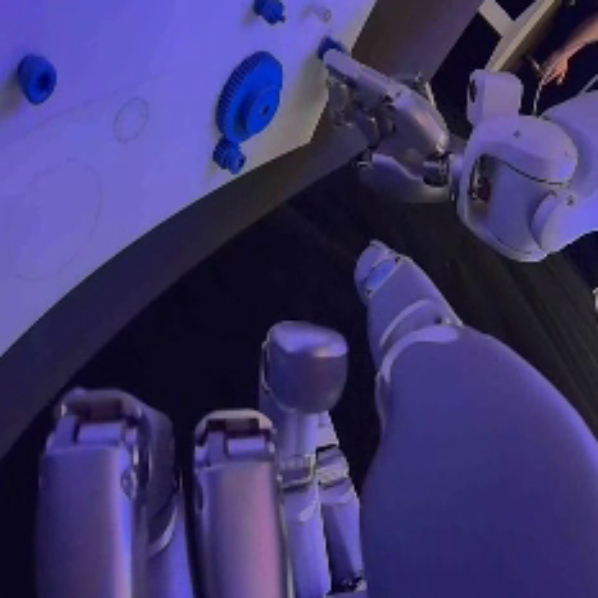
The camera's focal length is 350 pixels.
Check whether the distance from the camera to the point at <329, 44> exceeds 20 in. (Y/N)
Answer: N
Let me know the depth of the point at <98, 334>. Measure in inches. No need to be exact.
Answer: 11
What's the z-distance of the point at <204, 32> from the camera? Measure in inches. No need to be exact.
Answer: 7
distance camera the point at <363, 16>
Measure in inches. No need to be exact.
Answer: 12
